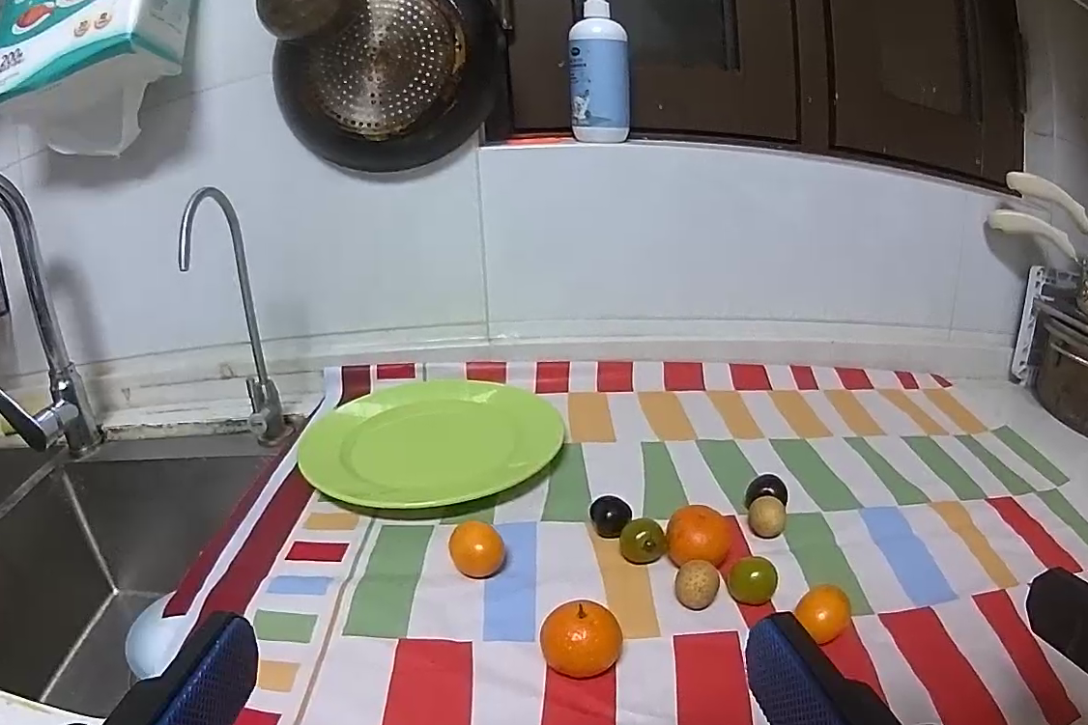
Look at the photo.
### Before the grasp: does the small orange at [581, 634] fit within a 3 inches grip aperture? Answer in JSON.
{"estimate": true}

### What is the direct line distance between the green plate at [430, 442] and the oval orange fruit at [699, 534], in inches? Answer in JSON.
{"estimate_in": 10.0}

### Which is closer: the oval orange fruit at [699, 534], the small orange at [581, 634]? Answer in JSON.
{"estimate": "small orange"}

